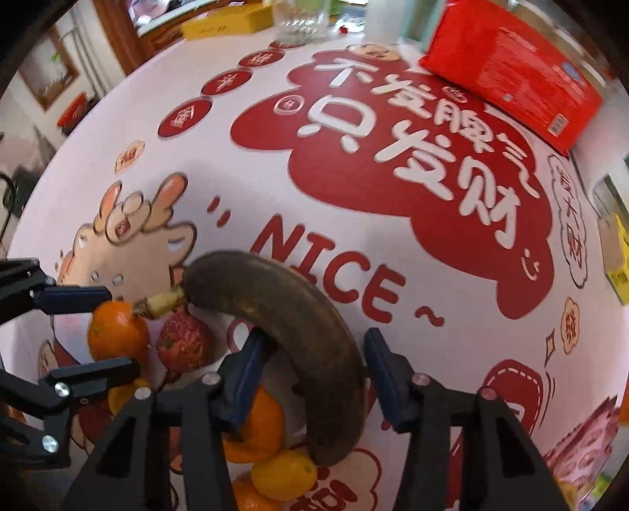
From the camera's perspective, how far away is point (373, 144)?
166 mm

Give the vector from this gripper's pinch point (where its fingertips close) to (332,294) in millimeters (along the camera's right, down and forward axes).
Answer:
(9, -23, 5)

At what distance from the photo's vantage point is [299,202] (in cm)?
14.9

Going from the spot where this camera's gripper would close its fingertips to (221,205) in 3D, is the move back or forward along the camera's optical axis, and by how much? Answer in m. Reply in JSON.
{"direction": "forward", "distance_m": 0.019}

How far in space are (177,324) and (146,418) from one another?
0.199ft

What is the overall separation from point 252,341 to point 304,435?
6.6 cm

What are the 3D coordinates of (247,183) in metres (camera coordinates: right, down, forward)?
(-0.047, -0.060, 0.153)

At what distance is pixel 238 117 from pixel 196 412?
21.6 cm

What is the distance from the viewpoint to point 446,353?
12.6 cm

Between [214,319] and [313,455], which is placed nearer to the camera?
[313,455]

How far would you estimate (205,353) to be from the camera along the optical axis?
0.110 m

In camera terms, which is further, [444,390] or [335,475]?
[335,475]

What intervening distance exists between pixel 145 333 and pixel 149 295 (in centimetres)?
3.1

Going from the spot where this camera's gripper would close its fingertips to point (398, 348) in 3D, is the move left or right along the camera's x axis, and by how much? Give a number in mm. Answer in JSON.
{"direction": "right", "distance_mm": 47}

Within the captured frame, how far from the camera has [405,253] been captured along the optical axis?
0.142 meters

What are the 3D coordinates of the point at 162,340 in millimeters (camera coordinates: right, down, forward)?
(-76, 35, 99)

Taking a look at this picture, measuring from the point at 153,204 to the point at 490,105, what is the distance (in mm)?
412

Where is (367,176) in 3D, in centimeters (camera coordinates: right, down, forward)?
(3.7, -6.6, 15.6)

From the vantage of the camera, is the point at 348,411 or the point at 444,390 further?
the point at 348,411

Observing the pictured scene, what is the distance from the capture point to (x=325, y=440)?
93 mm

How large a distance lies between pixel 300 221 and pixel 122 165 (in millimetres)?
195

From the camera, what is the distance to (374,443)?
0.111 m

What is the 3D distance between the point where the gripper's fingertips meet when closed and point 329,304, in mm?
31

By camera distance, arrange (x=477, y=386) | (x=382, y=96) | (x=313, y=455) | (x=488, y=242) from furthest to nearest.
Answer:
(x=382, y=96)
(x=488, y=242)
(x=477, y=386)
(x=313, y=455)

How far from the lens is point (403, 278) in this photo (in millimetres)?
138

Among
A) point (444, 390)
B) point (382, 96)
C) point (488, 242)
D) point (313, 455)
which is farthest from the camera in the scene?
point (382, 96)

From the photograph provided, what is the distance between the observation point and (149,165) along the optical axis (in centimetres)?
16.0
